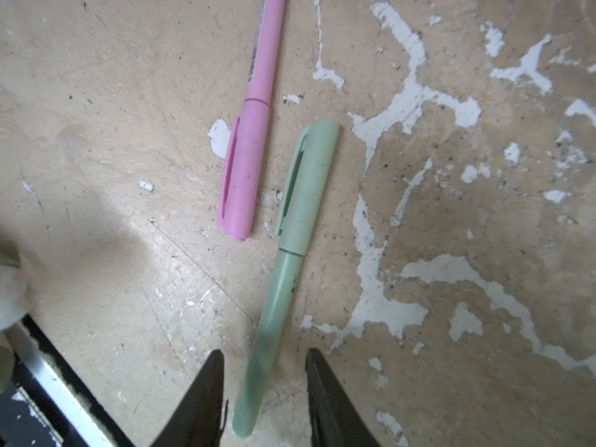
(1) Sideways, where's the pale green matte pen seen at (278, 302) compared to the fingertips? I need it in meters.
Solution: right: 0.006
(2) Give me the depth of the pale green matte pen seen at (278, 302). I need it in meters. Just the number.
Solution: 0.109
